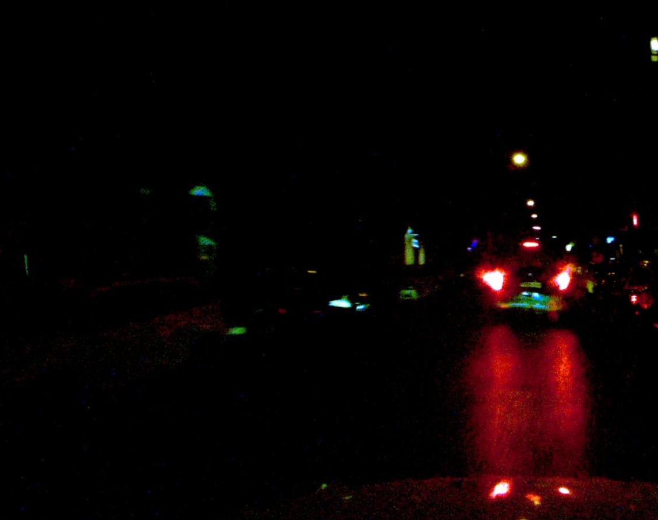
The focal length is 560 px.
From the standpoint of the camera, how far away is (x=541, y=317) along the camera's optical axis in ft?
41.3

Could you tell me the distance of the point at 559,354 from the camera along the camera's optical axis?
8135 mm

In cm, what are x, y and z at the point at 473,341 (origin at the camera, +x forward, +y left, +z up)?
(981, -264, -146)

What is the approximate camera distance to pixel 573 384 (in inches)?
250

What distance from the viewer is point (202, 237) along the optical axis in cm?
1804

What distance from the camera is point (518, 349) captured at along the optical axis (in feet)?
28.2

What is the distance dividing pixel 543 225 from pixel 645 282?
15.3 ft

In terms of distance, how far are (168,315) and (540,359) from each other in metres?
5.08

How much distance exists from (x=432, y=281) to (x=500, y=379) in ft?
55.7

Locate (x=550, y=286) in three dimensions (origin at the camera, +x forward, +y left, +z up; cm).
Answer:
(1243, -525, -64)

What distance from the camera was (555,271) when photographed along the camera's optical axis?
12390 mm

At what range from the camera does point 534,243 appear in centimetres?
1273

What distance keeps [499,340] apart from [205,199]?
29.8 feet

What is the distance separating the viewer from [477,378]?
22.8 feet

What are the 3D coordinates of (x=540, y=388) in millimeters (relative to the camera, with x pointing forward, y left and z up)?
(6252, -2505, -1514)

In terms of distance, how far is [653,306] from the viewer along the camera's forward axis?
7.81m
